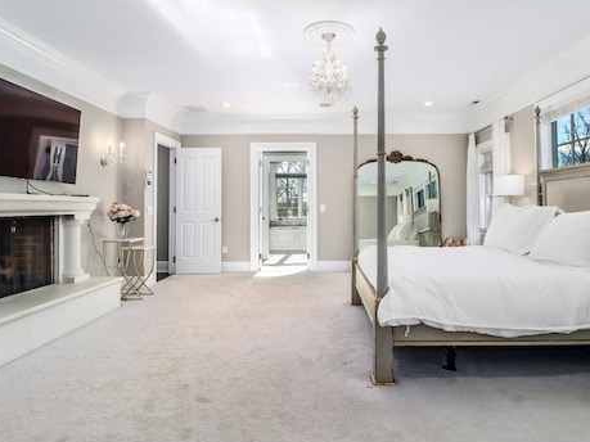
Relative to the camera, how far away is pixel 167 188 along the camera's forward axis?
682cm

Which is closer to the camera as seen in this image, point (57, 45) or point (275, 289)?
point (57, 45)

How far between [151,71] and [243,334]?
2.94 m

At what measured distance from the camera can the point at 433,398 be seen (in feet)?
7.00

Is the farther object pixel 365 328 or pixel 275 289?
pixel 275 289

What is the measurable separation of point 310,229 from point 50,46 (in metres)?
4.13

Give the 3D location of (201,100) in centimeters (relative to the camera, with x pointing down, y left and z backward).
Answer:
(-168, 129, -537)

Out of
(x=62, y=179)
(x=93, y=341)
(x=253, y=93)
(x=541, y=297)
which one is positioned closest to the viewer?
(x=541, y=297)

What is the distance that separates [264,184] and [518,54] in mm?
4483

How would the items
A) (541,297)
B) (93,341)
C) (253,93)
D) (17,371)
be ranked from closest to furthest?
(541,297)
(17,371)
(93,341)
(253,93)

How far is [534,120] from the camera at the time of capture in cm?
420

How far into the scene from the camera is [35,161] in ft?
11.7

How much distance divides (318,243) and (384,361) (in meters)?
4.10

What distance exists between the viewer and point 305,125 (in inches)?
246

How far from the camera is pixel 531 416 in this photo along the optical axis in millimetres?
1916

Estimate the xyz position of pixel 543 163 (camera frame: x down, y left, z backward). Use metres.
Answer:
(-0.65, -2.81, -4.11)

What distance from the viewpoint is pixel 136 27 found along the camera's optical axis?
10.3ft

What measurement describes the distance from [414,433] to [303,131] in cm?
512

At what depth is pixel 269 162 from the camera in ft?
27.5

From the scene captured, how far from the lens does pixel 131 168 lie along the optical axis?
5255 mm

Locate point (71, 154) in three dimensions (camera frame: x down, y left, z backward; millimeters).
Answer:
(-682, 2255, -4047)

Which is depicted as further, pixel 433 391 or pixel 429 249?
pixel 429 249

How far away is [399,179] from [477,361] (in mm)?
4118
